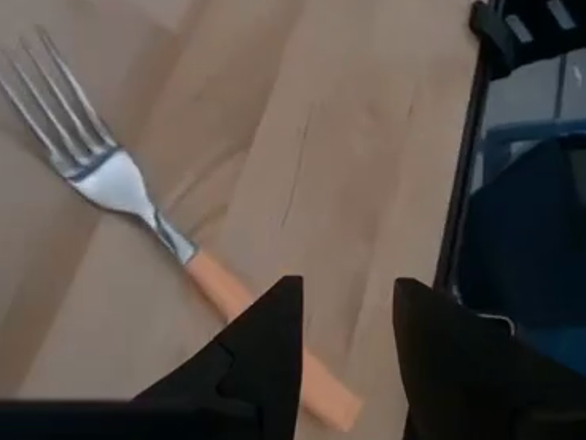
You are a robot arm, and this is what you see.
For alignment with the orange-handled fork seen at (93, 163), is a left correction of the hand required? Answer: yes
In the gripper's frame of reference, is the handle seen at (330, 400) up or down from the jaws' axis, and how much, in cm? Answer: You'd move 10.6 cm down.
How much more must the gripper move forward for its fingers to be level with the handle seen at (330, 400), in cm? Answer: Something like 9.7 cm.
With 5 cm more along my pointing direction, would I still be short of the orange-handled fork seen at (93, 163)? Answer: yes
